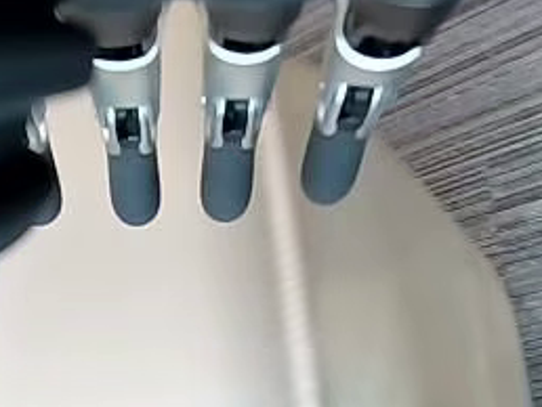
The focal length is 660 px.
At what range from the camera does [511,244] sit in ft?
2.257

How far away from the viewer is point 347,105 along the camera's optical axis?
157 millimetres

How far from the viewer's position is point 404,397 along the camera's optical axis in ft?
1.196

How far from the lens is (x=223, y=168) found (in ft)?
0.577

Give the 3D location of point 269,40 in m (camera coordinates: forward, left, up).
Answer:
(0.143, 0.001, 0.031)

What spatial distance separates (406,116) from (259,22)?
672mm

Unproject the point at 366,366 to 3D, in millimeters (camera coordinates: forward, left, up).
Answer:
(342, -48, -81)

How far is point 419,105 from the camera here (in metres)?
0.783

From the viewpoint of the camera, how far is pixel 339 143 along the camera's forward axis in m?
0.172

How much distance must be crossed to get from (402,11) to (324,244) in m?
0.234

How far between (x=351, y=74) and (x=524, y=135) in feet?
2.030

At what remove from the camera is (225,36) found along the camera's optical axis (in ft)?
0.449

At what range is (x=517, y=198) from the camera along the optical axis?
70.2cm

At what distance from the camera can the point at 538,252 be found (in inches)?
26.60

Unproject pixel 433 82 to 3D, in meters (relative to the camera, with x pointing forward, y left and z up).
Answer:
(0.786, -0.157, 0.115)
